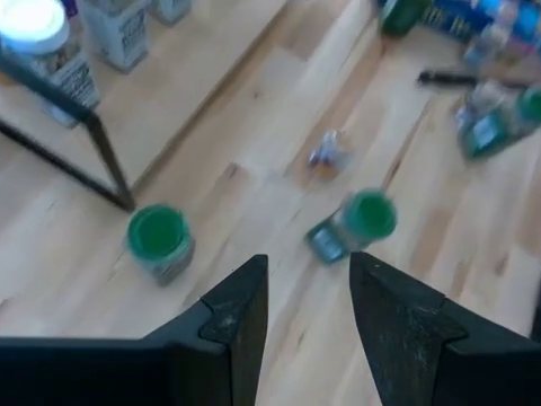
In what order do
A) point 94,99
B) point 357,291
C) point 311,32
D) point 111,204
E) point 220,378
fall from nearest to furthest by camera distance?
point 220,378 → point 357,291 → point 94,99 → point 111,204 → point 311,32

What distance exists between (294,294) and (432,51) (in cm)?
42.7

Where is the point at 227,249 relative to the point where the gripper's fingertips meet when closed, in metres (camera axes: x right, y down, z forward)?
(-0.055, 0.029, 0.269)

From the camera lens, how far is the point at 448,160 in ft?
1.600

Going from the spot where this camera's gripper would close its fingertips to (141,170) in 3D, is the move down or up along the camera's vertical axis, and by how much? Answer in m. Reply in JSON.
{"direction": "up", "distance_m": 0.050}

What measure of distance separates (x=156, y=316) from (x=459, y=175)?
1.352 ft

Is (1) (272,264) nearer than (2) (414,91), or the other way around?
(1) (272,264)

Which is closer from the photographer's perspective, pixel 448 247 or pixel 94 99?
pixel 94 99

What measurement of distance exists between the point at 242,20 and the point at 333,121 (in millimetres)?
160

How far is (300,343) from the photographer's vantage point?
0.365m

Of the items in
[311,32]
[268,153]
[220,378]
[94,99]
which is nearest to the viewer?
[220,378]

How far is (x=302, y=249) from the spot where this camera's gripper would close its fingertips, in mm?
291

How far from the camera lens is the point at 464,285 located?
0.432 metres

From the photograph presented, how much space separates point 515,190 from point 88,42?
55.8cm

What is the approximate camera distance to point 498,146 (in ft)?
1.492

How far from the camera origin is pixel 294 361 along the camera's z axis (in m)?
0.359

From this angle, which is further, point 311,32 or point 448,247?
point 311,32

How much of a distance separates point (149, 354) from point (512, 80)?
69.4cm

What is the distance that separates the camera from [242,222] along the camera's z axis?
39.2cm

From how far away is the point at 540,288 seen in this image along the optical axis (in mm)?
455

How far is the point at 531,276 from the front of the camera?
459mm

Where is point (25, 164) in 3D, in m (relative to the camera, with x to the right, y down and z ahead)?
(-0.242, -0.038, 0.359)

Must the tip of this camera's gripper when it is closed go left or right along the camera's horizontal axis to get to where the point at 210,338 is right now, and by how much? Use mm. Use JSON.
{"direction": "left", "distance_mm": 20}

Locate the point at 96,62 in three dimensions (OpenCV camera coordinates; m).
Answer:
(-0.174, -0.140, 0.364)

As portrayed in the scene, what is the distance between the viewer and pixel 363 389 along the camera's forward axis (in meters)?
0.365

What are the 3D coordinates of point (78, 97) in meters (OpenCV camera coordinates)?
(-0.166, -0.091, 0.315)
